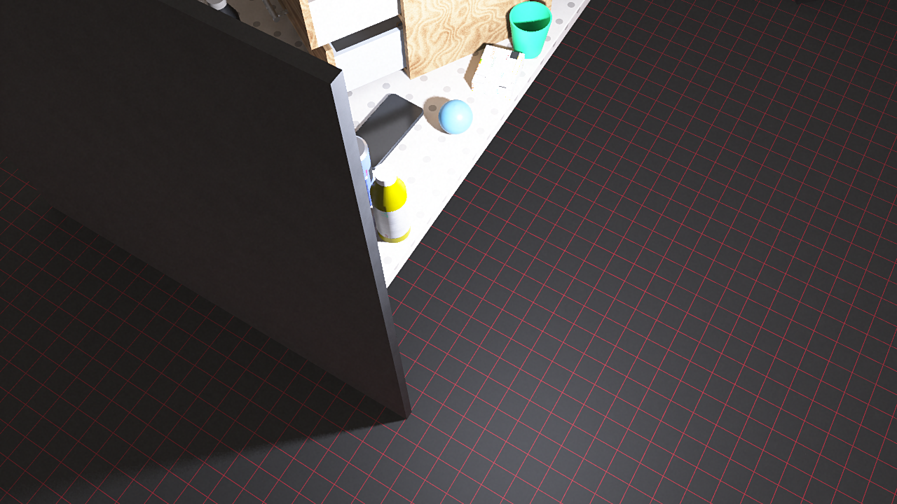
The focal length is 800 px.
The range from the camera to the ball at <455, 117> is 1.27 meters.
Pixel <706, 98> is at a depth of 2.14 meters.
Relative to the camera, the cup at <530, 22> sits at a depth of 1.38 meters.
